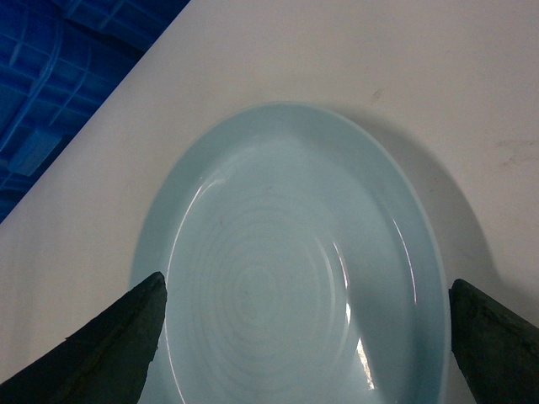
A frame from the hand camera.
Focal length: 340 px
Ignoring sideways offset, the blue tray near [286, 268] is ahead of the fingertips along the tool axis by 1.7 in.
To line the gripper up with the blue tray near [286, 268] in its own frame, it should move 0.2 in to the left and 1.2 in down.
